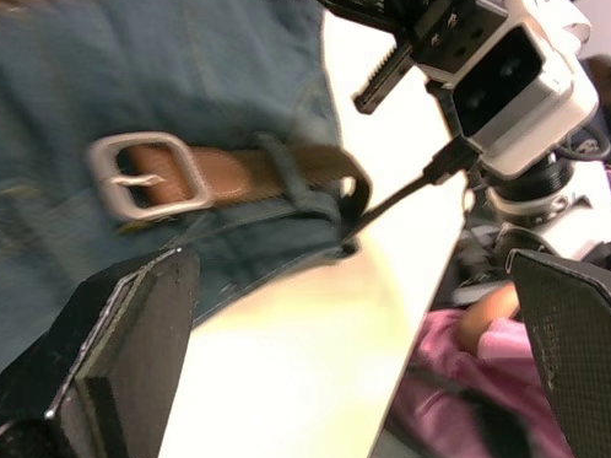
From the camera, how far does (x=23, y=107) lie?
7.59 inches

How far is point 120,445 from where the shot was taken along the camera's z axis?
6.3cm

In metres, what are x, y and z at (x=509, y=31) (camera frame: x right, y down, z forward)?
(0.085, -0.083, 0.200)

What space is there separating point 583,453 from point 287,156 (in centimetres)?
23.4

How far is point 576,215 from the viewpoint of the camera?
32.1cm

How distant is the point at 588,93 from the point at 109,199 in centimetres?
20.9

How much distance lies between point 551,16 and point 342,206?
164 millimetres

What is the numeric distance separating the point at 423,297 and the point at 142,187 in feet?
1.09

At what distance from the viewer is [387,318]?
0.39 m

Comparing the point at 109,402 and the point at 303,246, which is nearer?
the point at 109,402

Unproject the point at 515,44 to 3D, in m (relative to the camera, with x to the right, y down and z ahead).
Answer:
(0.087, -0.077, 0.199)

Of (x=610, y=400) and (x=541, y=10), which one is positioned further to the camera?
(x=541, y=10)

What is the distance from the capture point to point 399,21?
0.21 meters

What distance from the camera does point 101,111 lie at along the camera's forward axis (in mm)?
219

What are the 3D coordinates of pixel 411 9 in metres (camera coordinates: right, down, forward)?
(0.044, -0.091, 0.201)

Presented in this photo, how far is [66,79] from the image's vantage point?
0.21 metres

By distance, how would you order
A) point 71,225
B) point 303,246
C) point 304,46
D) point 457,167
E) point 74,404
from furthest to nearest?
1. point 304,46
2. point 303,246
3. point 457,167
4. point 71,225
5. point 74,404

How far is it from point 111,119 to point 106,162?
24mm

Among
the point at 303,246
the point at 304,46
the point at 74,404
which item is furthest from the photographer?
the point at 304,46

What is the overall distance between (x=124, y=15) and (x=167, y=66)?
30 millimetres

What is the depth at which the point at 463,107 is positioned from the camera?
0.22 meters

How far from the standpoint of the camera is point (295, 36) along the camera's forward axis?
0.37 m

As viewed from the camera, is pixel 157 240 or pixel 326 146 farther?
pixel 326 146
